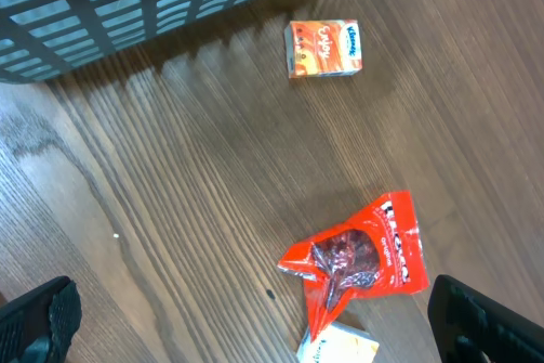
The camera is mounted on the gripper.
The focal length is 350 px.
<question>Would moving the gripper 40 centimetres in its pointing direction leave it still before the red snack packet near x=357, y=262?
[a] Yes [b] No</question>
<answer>b</answer>
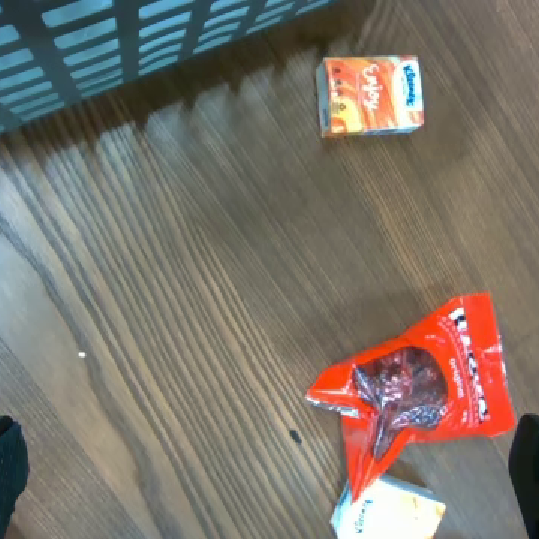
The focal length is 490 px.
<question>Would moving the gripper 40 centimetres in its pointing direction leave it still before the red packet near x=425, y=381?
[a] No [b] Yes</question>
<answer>a</answer>
